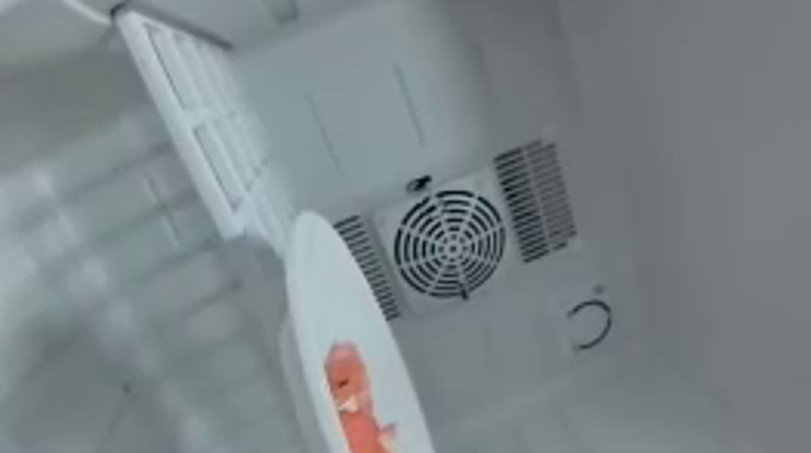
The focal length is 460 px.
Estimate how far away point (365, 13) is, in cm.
27.1
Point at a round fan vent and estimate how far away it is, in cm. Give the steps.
Position in the image: (451, 238)
Edge pixels: (393, 243), (504, 243)
Size in pixels = 504 - 393 = 111 px
Real size ~ 8.1 cm
Distance from the camera = focal length * real size / size in pixels = 460 * 8.1 / 111 = 33.6 cm
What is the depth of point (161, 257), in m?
0.31
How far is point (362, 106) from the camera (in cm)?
29.2
